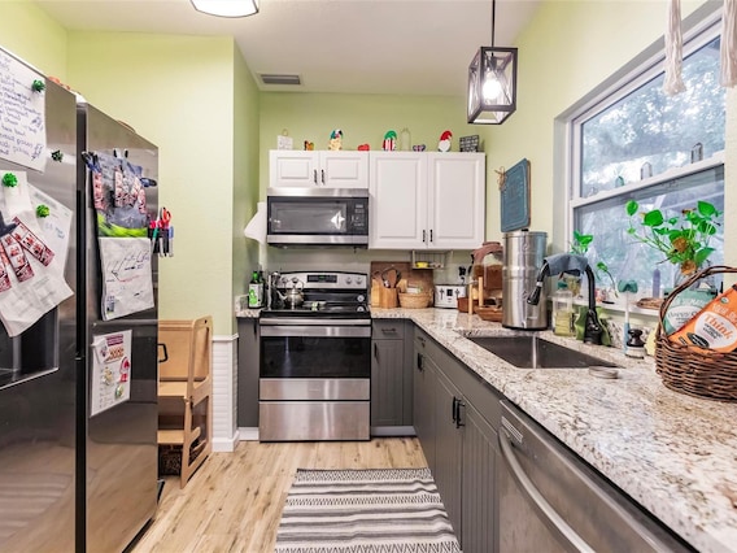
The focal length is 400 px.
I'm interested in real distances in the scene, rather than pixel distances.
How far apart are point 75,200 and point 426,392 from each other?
6.21 feet

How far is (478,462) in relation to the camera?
4.49 feet

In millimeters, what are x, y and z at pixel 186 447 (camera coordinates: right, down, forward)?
(-1018, 951, 2185)

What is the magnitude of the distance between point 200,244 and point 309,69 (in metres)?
1.56

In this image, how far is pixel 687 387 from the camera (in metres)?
0.95

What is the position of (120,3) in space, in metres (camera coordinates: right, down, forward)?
(-1.44, -1.59, 2.27)

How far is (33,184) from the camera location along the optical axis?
3.58ft

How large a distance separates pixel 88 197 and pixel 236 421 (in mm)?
1915

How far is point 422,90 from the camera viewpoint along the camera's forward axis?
10.9 feet

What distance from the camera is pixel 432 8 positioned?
2291mm

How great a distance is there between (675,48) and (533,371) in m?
0.89

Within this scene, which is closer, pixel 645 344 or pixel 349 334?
pixel 645 344

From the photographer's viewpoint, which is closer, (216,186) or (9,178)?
(9,178)

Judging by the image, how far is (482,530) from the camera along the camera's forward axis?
1.33 m

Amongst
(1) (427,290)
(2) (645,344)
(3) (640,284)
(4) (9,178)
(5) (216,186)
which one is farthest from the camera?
(1) (427,290)

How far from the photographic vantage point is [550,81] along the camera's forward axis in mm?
2189

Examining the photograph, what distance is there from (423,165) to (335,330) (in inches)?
58.2

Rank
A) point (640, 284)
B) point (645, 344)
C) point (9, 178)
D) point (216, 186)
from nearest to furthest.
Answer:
point (9, 178)
point (645, 344)
point (640, 284)
point (216, 186)

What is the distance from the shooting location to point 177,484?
220cm

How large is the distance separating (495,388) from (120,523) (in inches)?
60.6

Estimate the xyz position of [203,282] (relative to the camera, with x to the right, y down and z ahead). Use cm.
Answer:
(-111, 4, 263)

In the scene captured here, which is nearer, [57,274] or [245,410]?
[57,274]

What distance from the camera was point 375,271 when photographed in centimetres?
343
